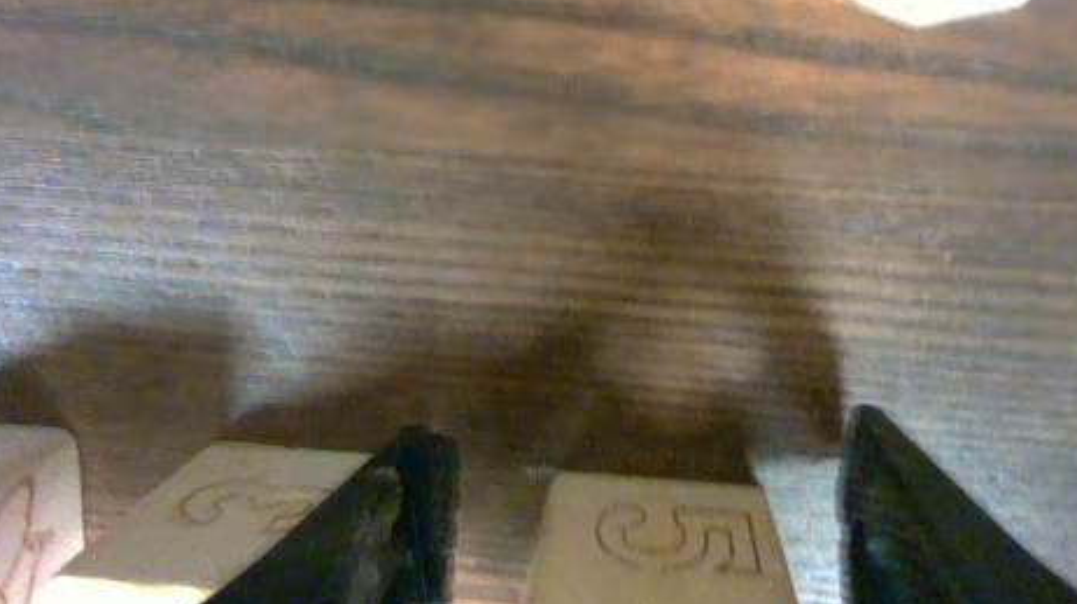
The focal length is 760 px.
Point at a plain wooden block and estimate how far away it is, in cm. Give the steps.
Location: (658, 546)
Endpoints: (539, 544), (779, 544)
Apparent size = 779 - 539 = 240 px
Physical size ≈ 2.8 cm
Distance from the camera = focal length × physical size / apparent size = 760 × 2.8 / 240 = 8.9 cm
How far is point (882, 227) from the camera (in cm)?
9.9
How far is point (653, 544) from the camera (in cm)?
8.8
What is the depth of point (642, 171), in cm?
9.9
